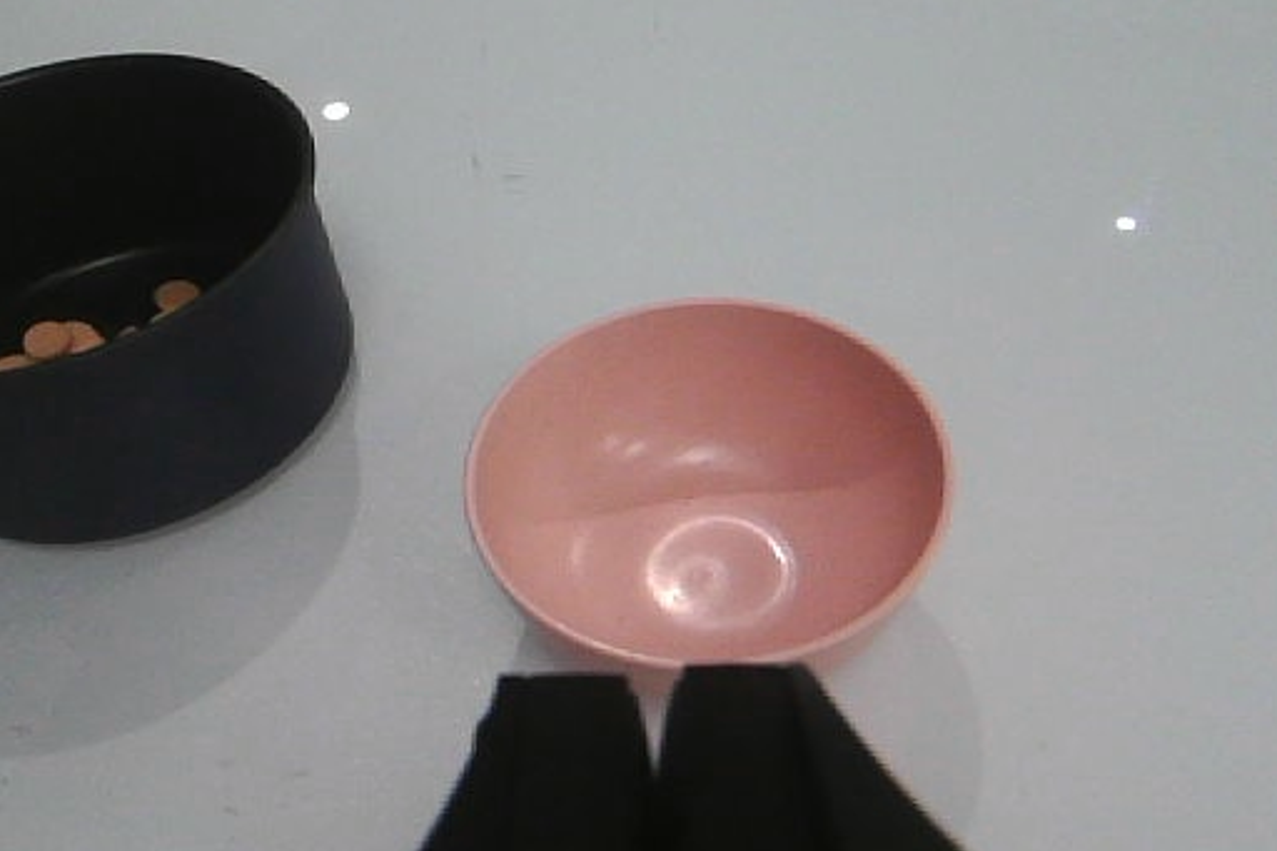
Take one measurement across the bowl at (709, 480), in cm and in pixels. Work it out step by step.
Real size: about 13.8 cm
Edge pixels: (467, 482), (951, 482)
Size in pixels = 951 - 467 = 484 px
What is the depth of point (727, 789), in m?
0.093
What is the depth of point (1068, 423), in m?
0.424
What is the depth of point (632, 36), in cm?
62.7
